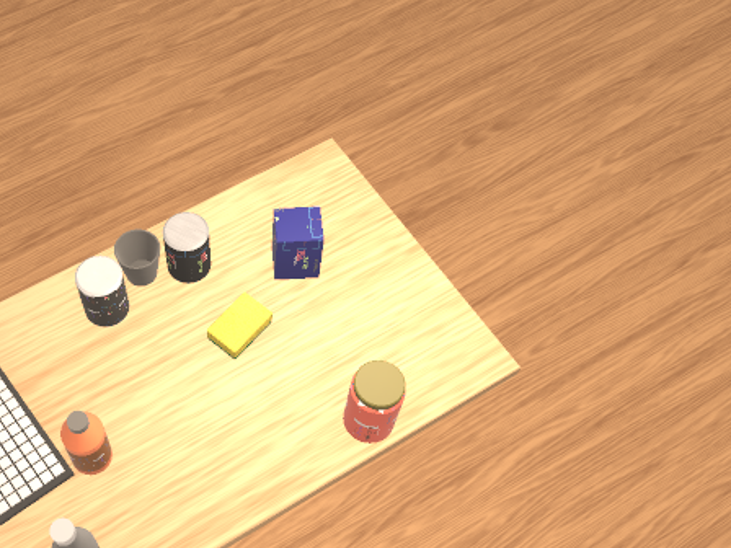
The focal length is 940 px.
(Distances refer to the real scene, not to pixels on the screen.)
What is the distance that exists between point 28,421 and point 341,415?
1.586ft

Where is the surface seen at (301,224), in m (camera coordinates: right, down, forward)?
(-0.102, -0.079, 1.496)

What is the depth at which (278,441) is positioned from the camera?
143.1 centimetres

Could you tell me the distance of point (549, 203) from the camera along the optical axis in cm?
276.7

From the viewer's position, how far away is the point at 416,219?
105.98 inches

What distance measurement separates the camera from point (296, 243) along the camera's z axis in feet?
4.87

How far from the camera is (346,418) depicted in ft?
4.67

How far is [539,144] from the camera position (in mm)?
2873

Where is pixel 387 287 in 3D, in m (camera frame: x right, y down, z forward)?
(0.036, 0.023, 1.592)

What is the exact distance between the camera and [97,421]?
4.261ft

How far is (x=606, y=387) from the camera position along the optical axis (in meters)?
2.49

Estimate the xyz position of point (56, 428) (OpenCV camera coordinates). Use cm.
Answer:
(-47.4, 23.7, 139.8)

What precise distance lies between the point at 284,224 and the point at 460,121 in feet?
4.92

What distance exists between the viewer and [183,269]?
59.51 inches
